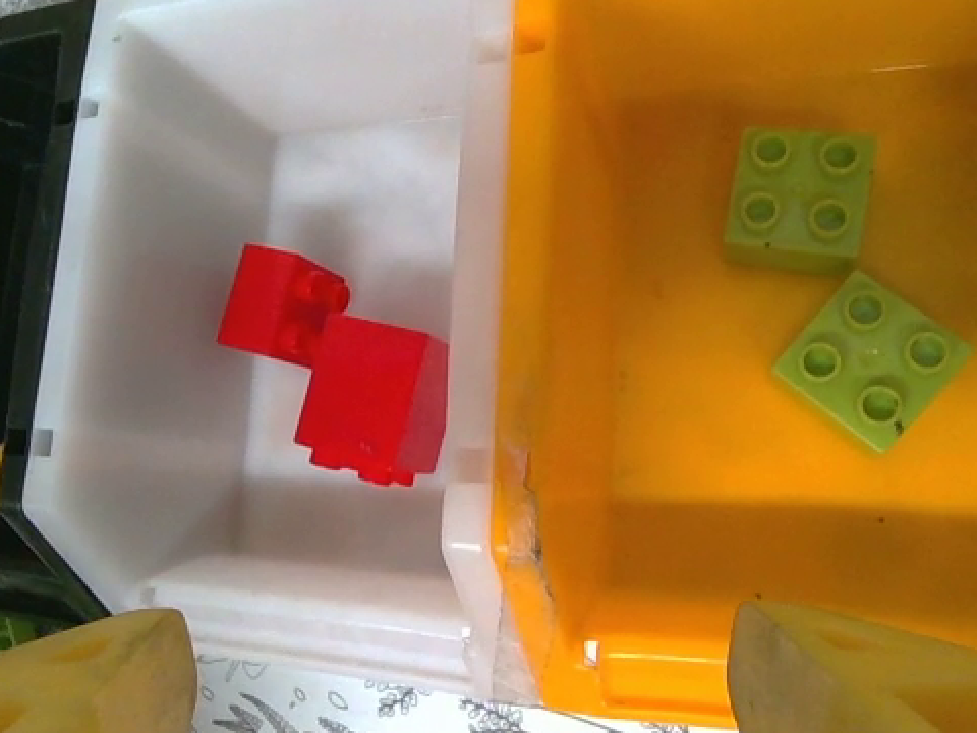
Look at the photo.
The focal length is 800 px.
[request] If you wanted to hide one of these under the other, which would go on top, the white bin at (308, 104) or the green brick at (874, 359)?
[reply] the white bin
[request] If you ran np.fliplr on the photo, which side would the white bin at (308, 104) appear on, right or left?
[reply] right
